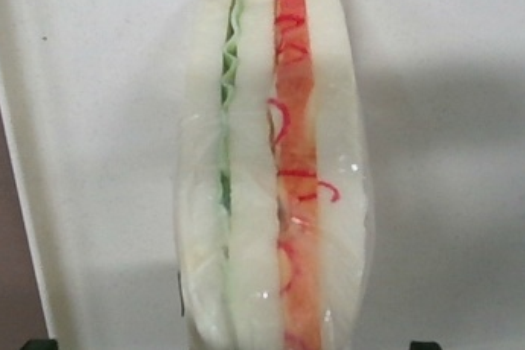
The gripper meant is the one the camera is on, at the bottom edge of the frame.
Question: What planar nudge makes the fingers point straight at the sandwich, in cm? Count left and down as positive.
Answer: [-1, -4]

